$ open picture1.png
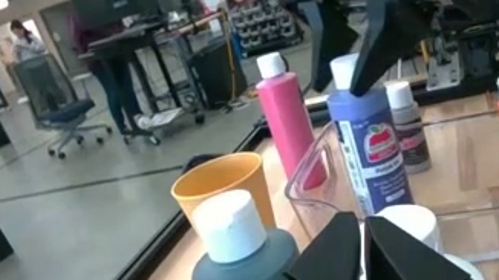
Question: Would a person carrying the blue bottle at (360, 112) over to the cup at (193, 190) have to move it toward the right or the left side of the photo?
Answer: Left.

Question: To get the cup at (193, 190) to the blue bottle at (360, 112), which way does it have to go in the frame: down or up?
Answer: Up.

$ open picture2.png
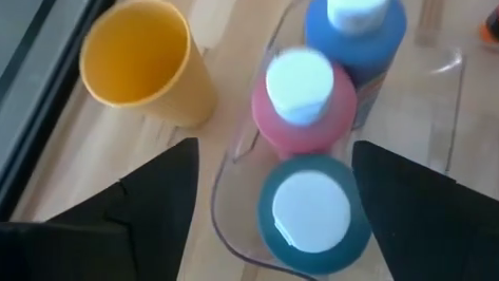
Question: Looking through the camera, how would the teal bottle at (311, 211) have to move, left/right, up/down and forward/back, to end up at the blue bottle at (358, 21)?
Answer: Right by 0.026 m / up by 0.072 m / forward by 0.027 m.

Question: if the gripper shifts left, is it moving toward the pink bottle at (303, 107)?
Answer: No.

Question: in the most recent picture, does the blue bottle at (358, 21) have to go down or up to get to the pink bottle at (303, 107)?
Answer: Down.

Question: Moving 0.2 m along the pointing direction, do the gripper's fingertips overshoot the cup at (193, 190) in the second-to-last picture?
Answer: No.

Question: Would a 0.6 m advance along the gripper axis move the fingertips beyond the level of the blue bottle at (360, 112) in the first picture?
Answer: Yes.

